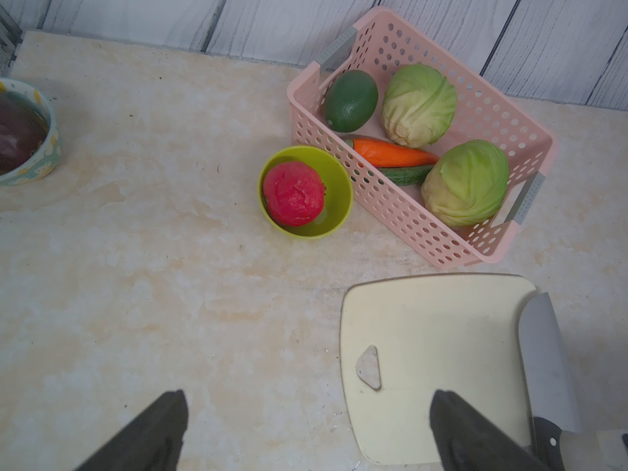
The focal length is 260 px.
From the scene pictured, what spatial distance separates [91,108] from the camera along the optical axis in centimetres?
34.0

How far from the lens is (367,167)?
0.953 ft

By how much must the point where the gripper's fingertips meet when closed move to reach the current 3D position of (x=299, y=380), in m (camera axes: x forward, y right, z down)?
(0.194, -0.012, 0.097)

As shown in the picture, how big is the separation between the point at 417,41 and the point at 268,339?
1.324 ft

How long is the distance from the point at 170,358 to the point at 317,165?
266mm

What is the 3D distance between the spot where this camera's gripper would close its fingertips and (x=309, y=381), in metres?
0.219

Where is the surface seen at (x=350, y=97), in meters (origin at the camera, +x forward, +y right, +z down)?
(0.351, 0.046, -0.165)

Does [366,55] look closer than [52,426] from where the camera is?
No

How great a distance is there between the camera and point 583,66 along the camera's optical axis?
466 mm

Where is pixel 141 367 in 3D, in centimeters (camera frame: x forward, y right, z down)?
(26.2, -18.2, 13.1)

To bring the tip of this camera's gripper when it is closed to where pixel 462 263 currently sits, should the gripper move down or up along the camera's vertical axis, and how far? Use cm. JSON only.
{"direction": "up", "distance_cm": 2.4}

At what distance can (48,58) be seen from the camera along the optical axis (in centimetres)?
35.1

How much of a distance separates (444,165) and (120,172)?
0.396m

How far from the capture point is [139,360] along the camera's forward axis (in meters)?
0.264

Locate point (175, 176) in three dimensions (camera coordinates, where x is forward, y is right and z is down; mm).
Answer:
(332, -179, -70)

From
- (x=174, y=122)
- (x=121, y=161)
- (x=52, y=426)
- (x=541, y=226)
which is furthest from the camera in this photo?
(x=541, y=226)

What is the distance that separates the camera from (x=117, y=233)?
11.75 inches

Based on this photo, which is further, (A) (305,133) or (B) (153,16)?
(B) (153,16)

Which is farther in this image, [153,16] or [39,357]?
[153,16]

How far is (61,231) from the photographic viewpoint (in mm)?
288

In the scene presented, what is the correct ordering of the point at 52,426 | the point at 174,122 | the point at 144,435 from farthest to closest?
the point at 174,122, the point at 52,426, the point at 144,435

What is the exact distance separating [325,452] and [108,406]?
0.227 meters

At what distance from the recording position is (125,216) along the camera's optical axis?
1.004ft

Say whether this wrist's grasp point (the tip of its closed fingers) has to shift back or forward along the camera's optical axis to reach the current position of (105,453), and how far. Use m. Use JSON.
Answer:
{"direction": "back", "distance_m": 0.032}

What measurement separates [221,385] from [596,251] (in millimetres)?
552

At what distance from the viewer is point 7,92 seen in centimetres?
28.1

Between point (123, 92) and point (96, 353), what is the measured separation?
31.5 cm
